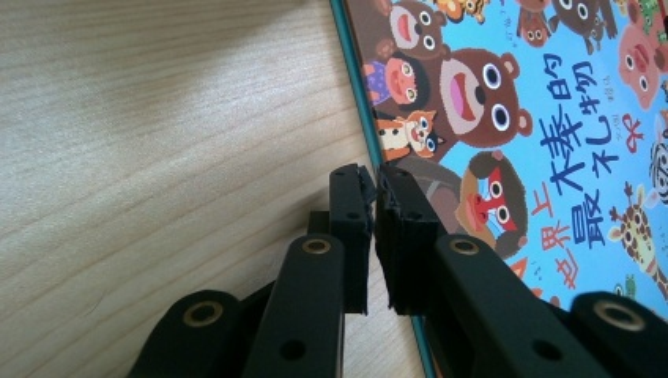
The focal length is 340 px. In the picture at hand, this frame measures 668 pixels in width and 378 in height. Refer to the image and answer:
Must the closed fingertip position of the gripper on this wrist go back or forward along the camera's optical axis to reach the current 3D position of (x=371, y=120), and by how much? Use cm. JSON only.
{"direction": "forward", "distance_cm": 2.1}

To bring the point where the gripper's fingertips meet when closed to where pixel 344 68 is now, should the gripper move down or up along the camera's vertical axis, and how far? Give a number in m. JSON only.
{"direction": "up", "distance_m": 0.048}

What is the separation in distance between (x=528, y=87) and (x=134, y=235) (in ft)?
0.606

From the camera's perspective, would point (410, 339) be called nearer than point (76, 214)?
No

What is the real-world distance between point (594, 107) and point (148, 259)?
239mm

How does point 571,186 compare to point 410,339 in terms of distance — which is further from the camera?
point 571,186

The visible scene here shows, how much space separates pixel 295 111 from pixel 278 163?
0.065 ft

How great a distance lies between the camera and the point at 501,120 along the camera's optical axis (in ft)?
0.528

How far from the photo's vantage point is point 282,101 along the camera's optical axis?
0.117 m

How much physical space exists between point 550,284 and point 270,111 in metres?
0.152

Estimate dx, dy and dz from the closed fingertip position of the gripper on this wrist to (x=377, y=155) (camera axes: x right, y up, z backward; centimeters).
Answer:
(0.7, 1.5, -2.0)

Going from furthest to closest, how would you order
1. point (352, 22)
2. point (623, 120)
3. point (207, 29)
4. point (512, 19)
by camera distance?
point (623, 120)
point (512, 19)
point (352, 22)
point (207, 29)

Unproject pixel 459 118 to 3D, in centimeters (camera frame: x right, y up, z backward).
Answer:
(5.3, 2.9, -14.4)

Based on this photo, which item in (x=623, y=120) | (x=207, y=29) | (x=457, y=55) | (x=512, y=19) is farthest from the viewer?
(x=623, y=120)

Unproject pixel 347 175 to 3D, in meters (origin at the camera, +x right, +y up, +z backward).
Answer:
(0.004, 0.004, -0.096)

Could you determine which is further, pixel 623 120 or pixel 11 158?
pixel 623 120

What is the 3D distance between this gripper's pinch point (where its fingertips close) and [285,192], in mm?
26

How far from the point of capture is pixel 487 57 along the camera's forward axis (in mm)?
162

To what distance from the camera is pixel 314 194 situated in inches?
4.67

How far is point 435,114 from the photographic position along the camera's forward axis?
0.135m

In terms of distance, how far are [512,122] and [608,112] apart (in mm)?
92

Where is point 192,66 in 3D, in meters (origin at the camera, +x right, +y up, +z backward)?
(-0.043, 0.037, -0.103)

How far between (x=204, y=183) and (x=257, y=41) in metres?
0.051

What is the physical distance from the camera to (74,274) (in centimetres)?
8.4

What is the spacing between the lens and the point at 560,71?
187mm

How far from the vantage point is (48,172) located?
83 mm

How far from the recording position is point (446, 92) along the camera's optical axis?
0.142 meters
